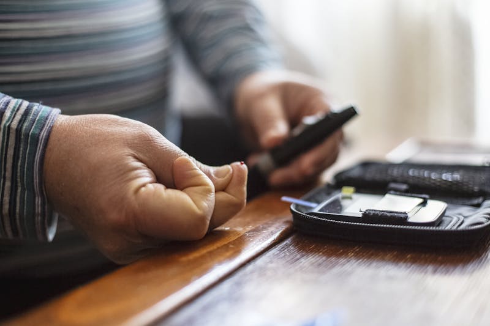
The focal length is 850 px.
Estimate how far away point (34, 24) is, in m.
0.673
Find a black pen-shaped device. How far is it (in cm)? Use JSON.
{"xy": [294, 147], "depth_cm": 67.4}
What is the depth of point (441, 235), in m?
0.482
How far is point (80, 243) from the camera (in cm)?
68.9
